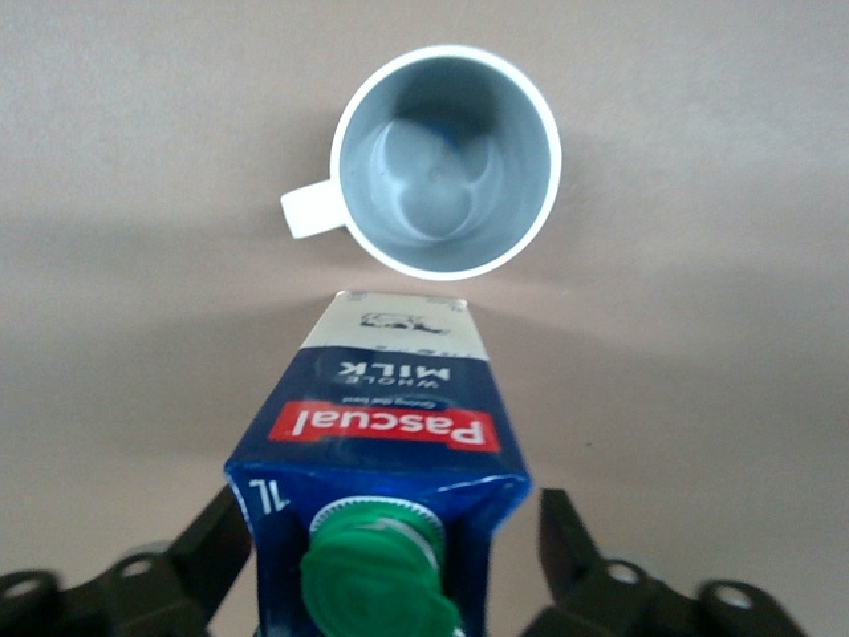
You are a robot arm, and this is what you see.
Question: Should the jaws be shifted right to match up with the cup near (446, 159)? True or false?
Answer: true

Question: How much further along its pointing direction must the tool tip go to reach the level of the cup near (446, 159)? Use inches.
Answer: 4.8

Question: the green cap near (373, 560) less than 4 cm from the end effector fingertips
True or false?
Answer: false

